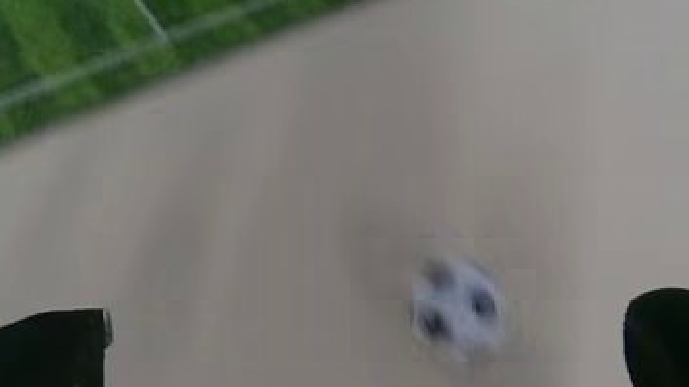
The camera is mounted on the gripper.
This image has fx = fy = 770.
the ball - width ... 2 centimetres
